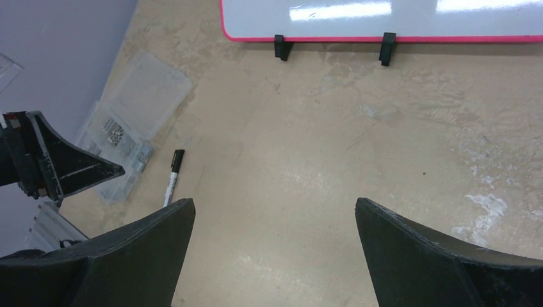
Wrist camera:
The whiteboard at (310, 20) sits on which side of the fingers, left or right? Right
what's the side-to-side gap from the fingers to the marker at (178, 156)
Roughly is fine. 17 cm to the left
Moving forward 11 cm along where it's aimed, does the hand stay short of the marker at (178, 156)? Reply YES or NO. YES
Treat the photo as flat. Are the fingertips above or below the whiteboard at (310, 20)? Below
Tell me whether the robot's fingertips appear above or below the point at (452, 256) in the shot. Above
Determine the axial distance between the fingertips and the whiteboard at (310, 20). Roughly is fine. 30 cm
